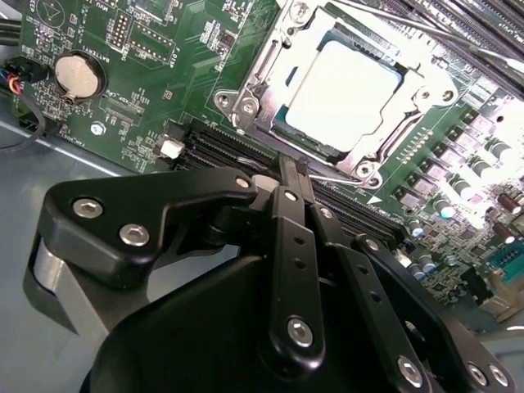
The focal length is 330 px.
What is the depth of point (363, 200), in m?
0.190
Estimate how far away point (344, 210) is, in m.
0.191
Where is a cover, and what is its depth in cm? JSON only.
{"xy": [270, 74], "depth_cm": 14.8}
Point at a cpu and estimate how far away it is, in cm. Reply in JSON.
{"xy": [344, 91], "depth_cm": 14.8}
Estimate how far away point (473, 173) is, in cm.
17.7
